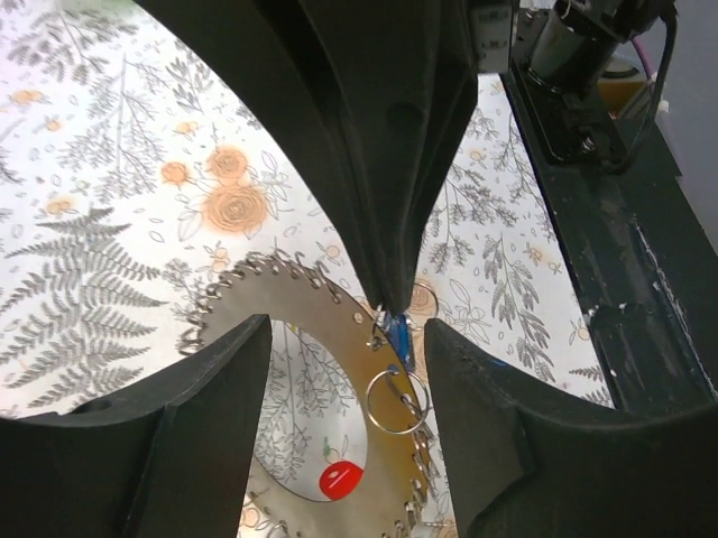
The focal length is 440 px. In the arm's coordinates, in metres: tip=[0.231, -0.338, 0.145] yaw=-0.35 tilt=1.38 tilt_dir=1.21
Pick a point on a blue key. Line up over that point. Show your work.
Blue key: pixel (396, 337)
Spot straight below the gripper: (342, 345)
Error right in the image ≈ 0.018 m
Error up in the image ≈ 0.000 m
Image right, in the arm's axes = (cos(yaw), sin(yaw)) = (cos(-0.35), sin(-0.35)) = (0.939, -0.343)
Image up, in the arm's axes = (-sin(yaw), cos(yaw)) = (0.343, 0.939)
Move = error right * image right + error up * image up = 0.018 * (0.939, -0.343) + 0.000 * (0.343, 0.939) = (0.017, -0.006) m
Goal = tip + move = (0.231, -0.338) + (0.017, -0.006) = (0.248, -0.344) m
Distance to move = sqrt(0.017^2 + (-0.006)^2) = 0.018 m
Already lined up (within 0.02 m)? 0.018 < 0.02, so yes
